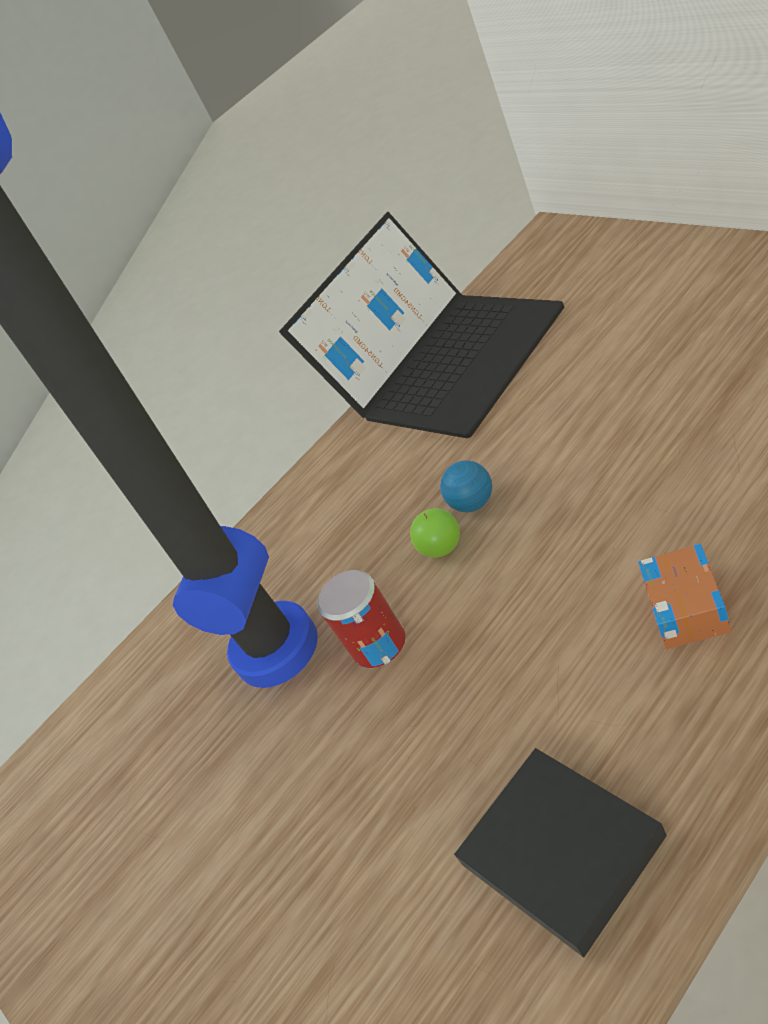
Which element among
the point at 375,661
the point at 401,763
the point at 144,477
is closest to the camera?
the point at 144,477

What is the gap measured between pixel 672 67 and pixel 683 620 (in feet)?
2.744

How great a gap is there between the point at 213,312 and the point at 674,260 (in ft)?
8.909

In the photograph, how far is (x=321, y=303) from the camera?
4.930ft

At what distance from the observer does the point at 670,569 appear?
104.3cm

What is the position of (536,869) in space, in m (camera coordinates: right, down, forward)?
(0.144, 0.337, 0.895)

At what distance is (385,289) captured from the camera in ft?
5.141

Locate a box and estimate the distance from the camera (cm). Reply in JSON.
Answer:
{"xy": [684, 596], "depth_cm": 101.2}

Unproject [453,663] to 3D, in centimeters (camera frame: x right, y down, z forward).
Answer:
(8.3, 18.0, 113.1)

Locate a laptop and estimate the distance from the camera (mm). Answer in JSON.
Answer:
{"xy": [414, 337], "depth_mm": 1584}

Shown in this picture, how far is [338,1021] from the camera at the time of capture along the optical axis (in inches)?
35.42

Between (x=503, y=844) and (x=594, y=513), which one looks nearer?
(x=503, y=844)

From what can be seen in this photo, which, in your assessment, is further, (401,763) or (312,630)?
(312,630)

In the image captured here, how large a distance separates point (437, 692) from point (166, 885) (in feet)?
1.235

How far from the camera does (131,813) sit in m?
1.168

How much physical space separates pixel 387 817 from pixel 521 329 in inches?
32.06

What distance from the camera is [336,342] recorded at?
59.34 inches

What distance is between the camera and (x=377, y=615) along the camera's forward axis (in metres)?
1.121

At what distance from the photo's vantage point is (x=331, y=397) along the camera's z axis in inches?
124.47
